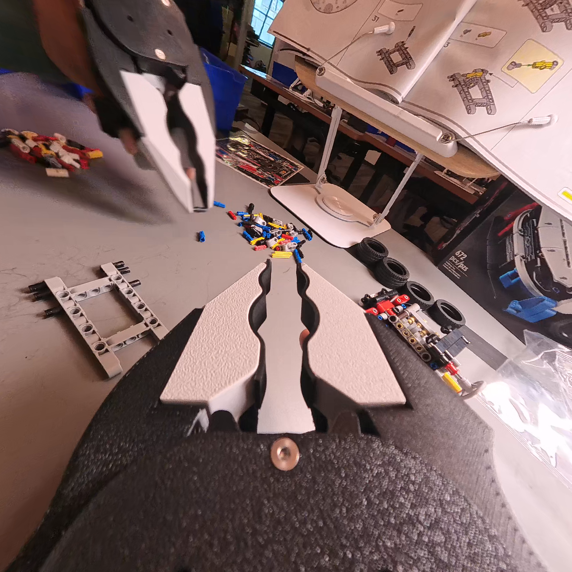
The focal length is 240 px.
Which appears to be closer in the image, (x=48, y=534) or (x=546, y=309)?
(x=48, y=534)

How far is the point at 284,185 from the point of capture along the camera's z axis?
44.4cm

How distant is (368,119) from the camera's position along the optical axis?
0.32 metres

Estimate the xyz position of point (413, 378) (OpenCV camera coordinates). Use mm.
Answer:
(37, 27, 69)

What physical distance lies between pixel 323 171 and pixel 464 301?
0.33 meters

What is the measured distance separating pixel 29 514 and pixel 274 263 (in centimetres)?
23.1

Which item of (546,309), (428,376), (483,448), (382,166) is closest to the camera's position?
(428,376)

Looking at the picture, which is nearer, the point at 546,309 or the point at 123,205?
the point at 123,205

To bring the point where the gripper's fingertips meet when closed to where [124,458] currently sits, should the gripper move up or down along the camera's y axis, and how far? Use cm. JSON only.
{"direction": "down", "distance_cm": 5.2}

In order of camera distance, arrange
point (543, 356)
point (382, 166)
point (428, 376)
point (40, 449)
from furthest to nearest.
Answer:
point (382, 166), point (543, 356), point (40, 449), point (428, 376)

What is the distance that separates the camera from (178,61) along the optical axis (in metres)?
0.19

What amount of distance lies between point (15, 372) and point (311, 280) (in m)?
0.17

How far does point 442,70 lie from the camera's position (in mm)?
270

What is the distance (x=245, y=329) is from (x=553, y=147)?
36.6 centimetres

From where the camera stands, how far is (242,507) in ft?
0.14

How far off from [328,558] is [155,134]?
0.805ft

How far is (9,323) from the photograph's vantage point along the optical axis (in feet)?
0.47

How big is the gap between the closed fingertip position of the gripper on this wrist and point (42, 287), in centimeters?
16.4

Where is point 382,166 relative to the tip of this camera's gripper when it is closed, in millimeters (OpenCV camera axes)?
(600, -728, 1338)

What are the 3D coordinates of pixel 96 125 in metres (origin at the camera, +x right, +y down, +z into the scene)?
(-0.273, -0.230, 0.345)

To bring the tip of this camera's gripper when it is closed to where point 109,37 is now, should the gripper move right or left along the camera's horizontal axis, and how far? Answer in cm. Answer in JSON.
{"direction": "left", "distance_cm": 11.9}

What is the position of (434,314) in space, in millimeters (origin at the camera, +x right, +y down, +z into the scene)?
(192, 37, 310)

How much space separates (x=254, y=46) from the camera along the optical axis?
4962 millimetres

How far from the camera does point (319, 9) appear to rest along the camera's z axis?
32.9cm

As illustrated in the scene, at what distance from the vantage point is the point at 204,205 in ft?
0.77

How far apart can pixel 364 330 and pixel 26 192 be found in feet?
1.01

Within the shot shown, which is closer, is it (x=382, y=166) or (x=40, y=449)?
(x=40, y=449)
